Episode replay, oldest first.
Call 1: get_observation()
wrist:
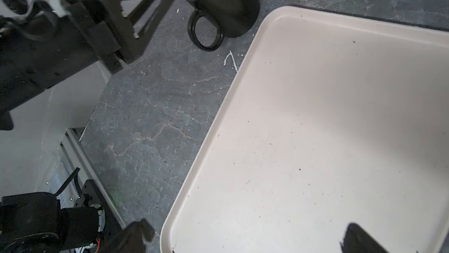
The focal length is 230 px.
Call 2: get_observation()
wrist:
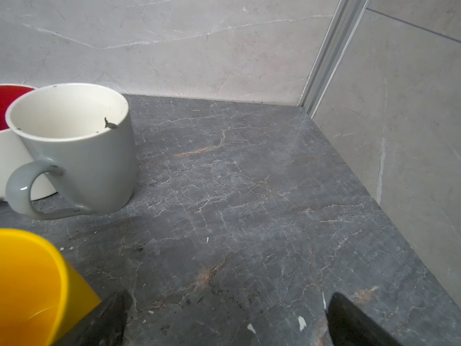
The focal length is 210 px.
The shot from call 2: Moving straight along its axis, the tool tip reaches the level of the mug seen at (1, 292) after two centimetres.
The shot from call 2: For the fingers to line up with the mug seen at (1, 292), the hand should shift thirteen centimetres left.
